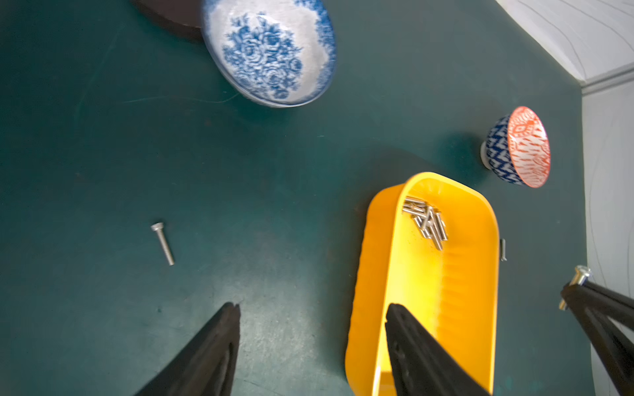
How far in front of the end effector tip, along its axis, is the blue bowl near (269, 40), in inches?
~7.9 inches
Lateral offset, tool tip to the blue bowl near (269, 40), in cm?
4.4 centimetres left
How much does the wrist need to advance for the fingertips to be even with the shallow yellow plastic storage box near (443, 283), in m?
~0.152 metres
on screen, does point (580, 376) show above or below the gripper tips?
below
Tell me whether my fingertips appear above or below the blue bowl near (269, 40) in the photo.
below
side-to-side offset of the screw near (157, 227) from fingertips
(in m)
0.129 metres left
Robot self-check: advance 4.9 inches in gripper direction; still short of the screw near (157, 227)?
no
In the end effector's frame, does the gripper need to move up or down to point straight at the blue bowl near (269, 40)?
up
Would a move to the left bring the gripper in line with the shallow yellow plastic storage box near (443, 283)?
no
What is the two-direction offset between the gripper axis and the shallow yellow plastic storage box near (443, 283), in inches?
6.9 inches right, then 5.9 inches down
